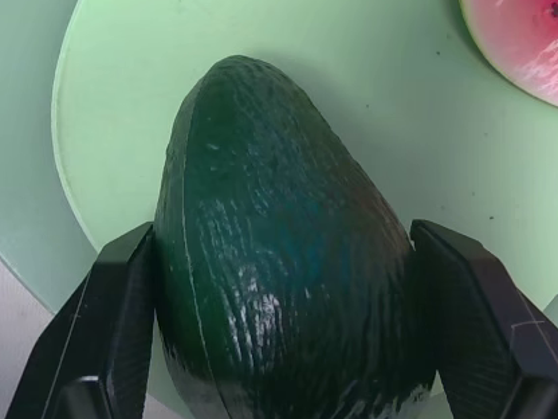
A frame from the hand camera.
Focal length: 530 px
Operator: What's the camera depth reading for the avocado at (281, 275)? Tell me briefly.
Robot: I'd say 10 centimeters.
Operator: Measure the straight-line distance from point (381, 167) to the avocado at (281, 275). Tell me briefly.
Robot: roughly 7 centimeters
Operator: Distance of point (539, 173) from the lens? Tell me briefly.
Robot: Its depth is about 16 centimeters.
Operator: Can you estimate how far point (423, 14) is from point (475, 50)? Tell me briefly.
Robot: 2 centimeters or so.
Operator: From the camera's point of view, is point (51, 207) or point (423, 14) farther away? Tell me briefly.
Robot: Point (423, 14) is more distant.
